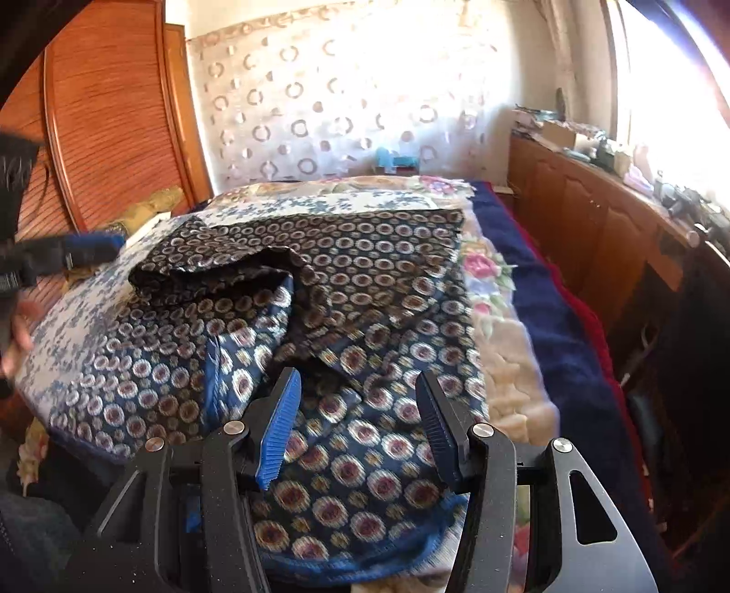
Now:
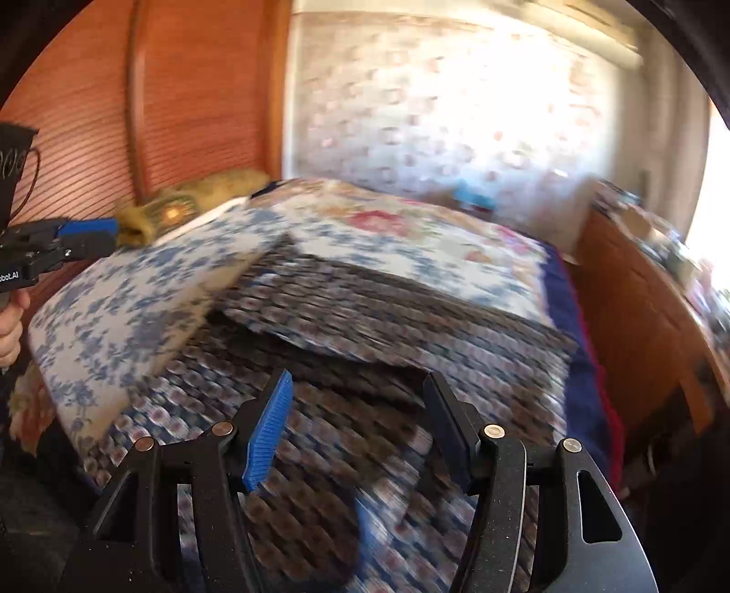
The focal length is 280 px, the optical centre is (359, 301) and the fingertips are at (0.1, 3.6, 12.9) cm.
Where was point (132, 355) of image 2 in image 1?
[89, 344]
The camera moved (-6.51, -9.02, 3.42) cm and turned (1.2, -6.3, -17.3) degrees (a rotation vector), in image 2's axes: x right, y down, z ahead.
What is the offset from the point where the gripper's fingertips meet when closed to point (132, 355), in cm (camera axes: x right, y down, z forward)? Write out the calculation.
In image 1: (89, 344)
Lens distortion: too large to triangulate
Estimated depth ~ 20.3 cm
Right of the camera ~ -22.2 cm
Down from the camera ~ 5.3 cm
Offset = (right, down, depth) - fingertips = (-22.2, 5.3, 20.3) - (0.1, 3.6, 12.9) = (-22.3, 1.7, 7.4) cm
Between the fingers? no
